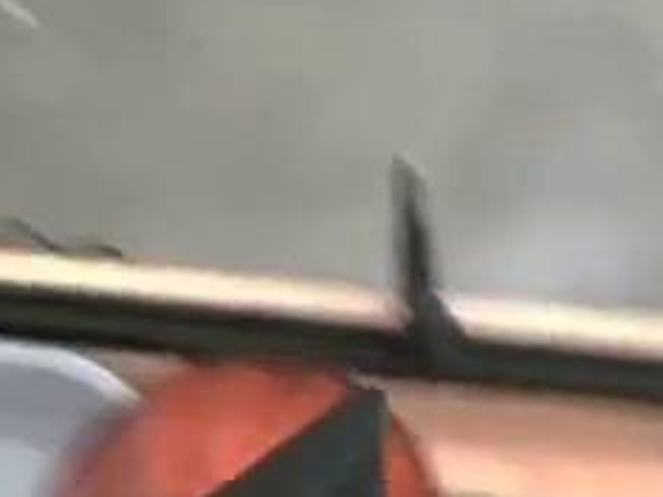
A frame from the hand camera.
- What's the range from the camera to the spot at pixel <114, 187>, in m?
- 1.457 metres
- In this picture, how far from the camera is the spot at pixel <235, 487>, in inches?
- 3.0 inches
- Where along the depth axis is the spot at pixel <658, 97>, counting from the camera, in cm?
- 143.0 centimetres
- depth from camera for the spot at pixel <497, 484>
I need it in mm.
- 345 millimetres
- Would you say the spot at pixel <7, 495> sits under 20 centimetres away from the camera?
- nope
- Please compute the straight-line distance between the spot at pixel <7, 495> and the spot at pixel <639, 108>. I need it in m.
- 1.257 metres
